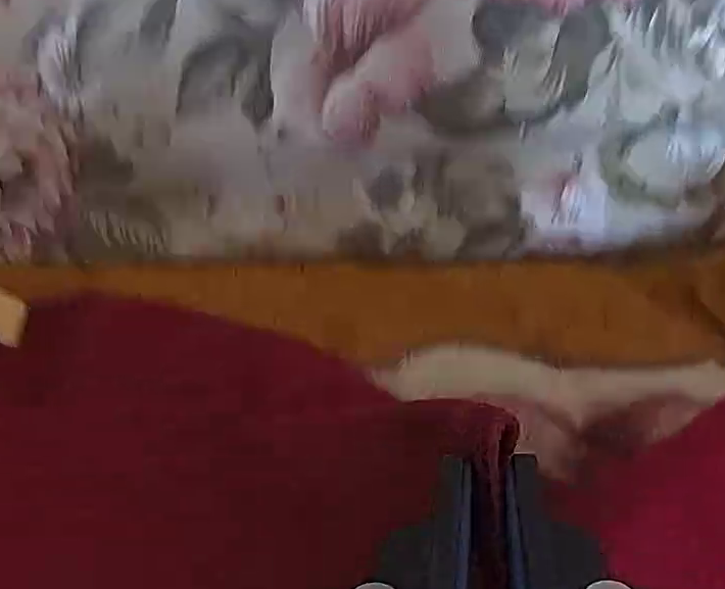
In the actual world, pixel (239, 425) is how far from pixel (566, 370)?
11.3 cm.

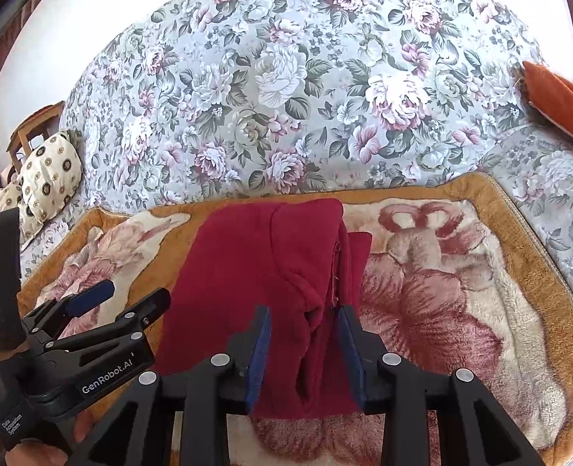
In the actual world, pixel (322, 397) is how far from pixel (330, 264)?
11.0 cm.

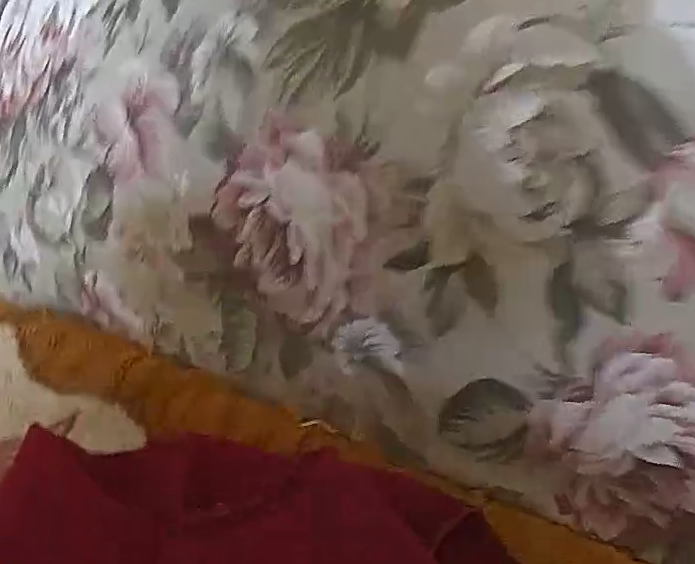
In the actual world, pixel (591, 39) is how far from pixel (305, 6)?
11.1 cm.

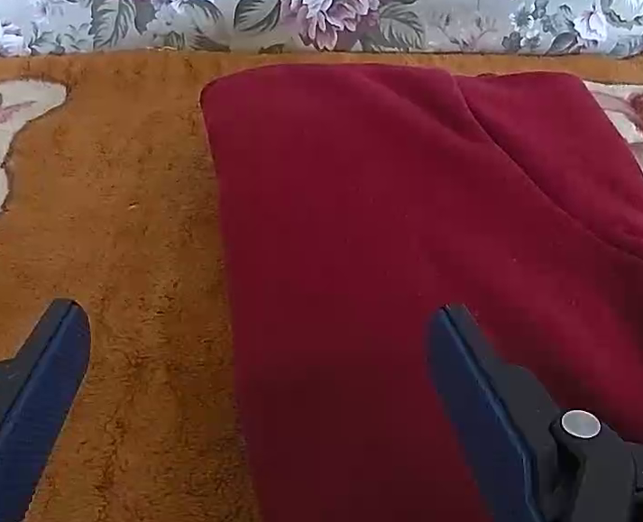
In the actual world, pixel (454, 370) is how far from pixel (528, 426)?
2.6 cm.

